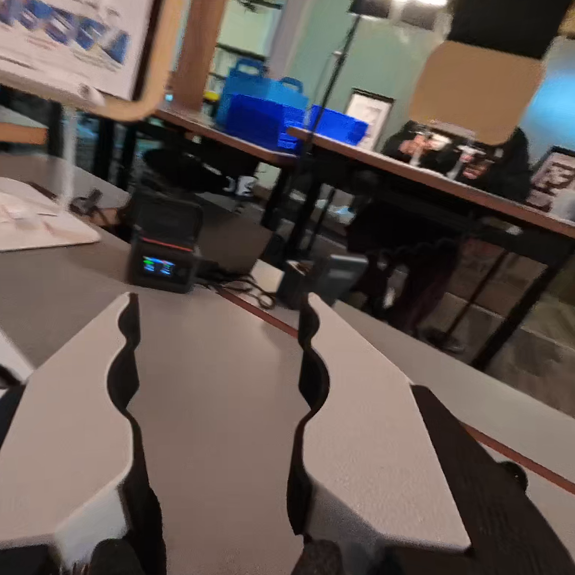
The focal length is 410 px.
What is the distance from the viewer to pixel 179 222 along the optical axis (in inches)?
18.47

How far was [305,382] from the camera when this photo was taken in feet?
0.36

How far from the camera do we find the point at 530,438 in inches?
18.10

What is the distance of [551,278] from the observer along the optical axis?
179.8 centimetres

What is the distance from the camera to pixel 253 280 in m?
0.57

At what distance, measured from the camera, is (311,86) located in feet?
12.79

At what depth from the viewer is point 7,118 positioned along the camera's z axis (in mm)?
717
